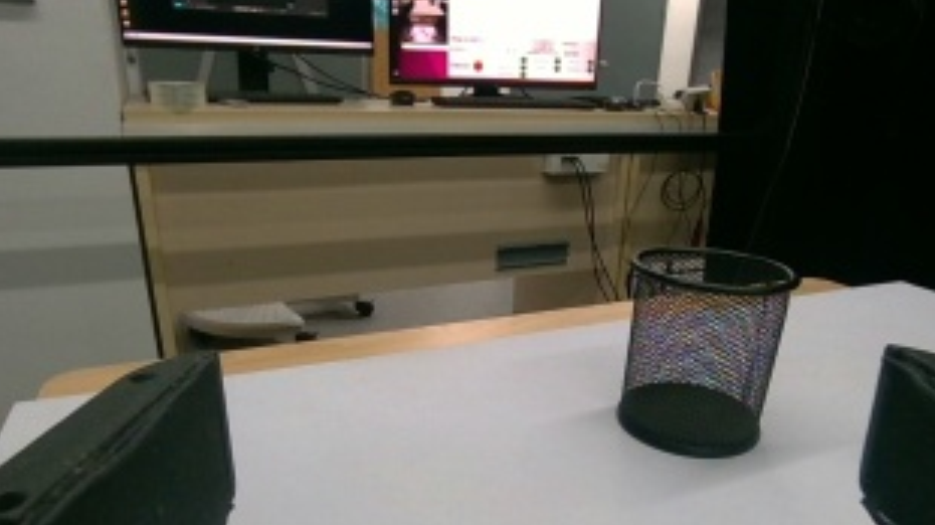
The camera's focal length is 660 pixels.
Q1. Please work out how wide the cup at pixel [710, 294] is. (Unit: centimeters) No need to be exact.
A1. ~8 cm

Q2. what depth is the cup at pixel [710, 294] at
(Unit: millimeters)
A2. ~325 mm

